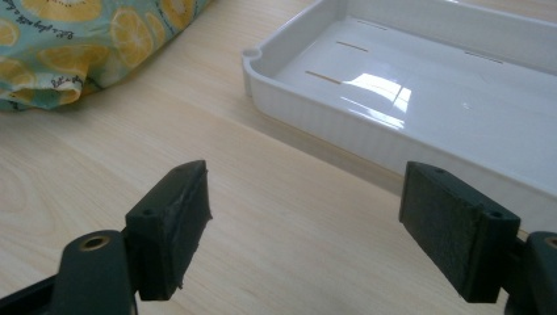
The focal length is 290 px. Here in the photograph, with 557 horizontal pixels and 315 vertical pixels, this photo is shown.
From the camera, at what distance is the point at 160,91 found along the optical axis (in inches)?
9.92

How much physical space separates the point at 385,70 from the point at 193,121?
0.580 feet

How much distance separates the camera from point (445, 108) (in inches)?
9.02

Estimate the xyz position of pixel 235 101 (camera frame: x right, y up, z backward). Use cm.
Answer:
(-3.5, 4.7, -24.0)

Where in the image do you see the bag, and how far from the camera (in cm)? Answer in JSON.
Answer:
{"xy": [79, 45], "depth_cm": 21.9}

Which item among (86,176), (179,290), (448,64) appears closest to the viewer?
(179,290)

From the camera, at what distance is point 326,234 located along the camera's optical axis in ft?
0.543

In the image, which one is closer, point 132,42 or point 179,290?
point 179,290

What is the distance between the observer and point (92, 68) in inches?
9.22

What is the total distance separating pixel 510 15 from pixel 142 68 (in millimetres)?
349

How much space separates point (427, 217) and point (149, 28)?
0.917ft

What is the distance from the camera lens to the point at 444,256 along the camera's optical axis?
78 millimetres

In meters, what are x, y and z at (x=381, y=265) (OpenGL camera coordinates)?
(0.056, -0.059, -0.154)

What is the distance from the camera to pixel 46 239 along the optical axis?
0.556 ft

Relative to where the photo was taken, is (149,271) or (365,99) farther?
(365,99)

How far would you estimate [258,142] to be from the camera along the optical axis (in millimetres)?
211

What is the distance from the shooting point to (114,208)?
0.592 feet

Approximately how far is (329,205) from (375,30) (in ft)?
0.724

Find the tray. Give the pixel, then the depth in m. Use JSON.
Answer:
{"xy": [368, 141], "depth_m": 0.186}
